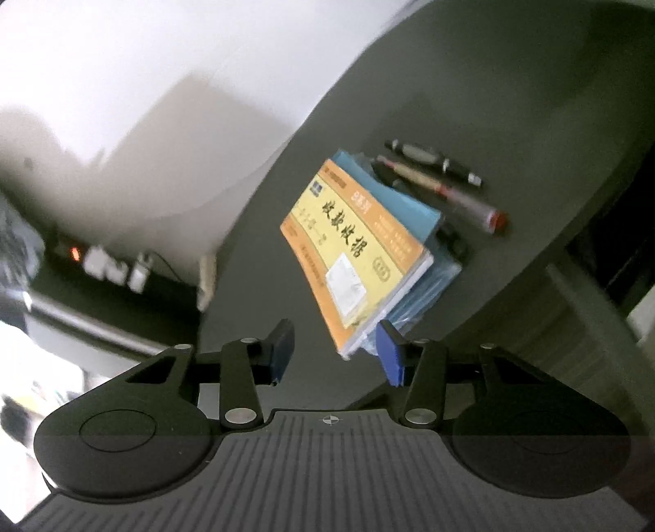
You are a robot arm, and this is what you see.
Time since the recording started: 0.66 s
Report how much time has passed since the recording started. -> 0.66 s
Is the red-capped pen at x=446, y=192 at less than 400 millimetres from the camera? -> yes
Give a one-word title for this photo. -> Desktop
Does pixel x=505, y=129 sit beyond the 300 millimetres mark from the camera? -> no
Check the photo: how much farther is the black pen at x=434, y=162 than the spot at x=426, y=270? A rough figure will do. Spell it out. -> thirty-eight millimetres
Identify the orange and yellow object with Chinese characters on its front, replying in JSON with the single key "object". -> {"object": "book"}
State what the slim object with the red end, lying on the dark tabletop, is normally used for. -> Writing or marking
